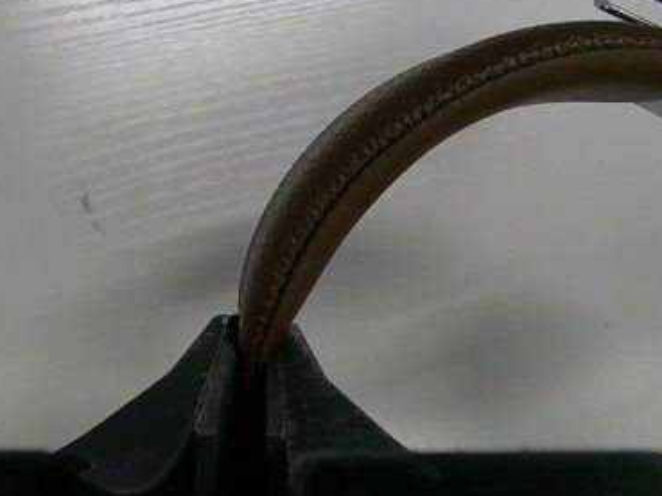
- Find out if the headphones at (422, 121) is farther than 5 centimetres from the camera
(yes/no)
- yes
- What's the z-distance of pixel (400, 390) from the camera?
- Around 26 centimetres.
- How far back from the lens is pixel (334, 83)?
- I'd say 25 centimetres.
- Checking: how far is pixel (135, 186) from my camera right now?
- Roughly 22 centimetres.
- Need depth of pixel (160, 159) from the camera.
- Roughly 22 centimetres from the viewpoint.
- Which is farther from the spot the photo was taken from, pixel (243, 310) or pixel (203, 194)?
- I think pixel (203, 194).
